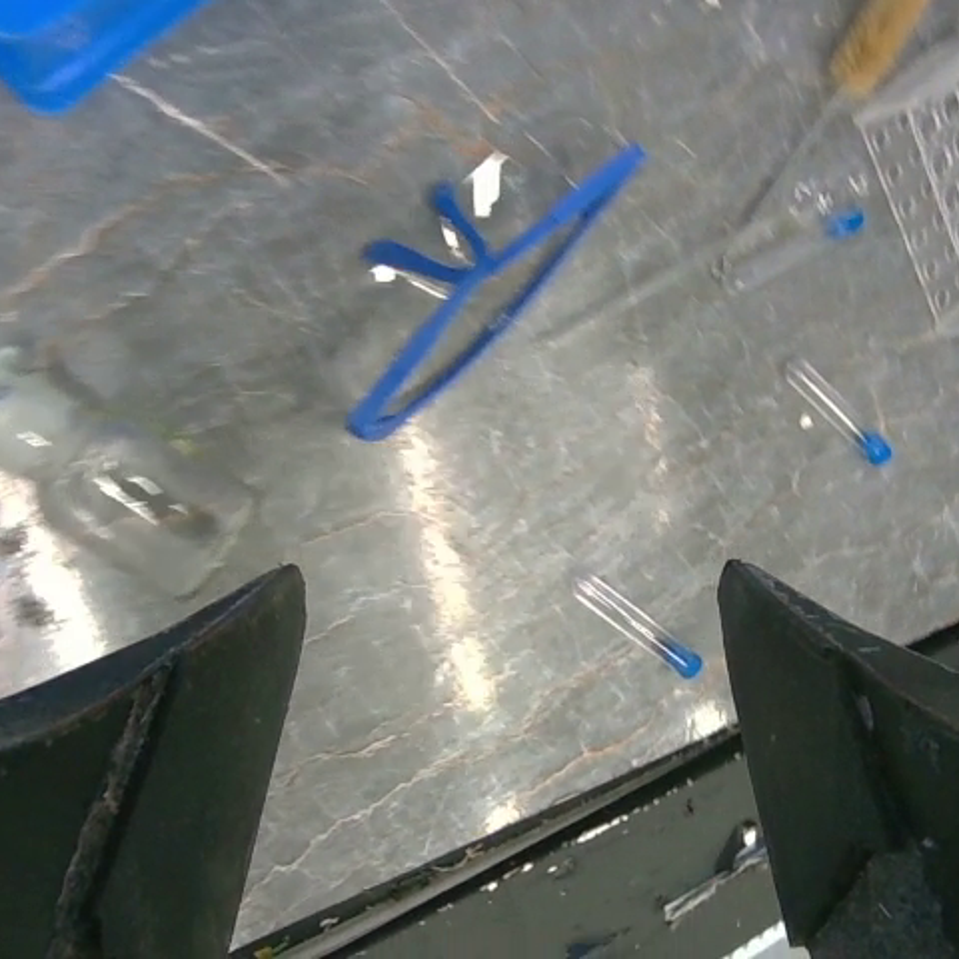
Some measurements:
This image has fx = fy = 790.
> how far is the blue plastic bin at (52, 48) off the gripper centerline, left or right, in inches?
left: 5.1 inches
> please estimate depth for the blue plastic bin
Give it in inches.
about 8.6 inches
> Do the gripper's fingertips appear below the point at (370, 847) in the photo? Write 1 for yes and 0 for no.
0
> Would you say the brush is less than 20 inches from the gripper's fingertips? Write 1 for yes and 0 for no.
1
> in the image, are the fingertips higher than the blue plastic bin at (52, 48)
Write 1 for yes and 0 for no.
0
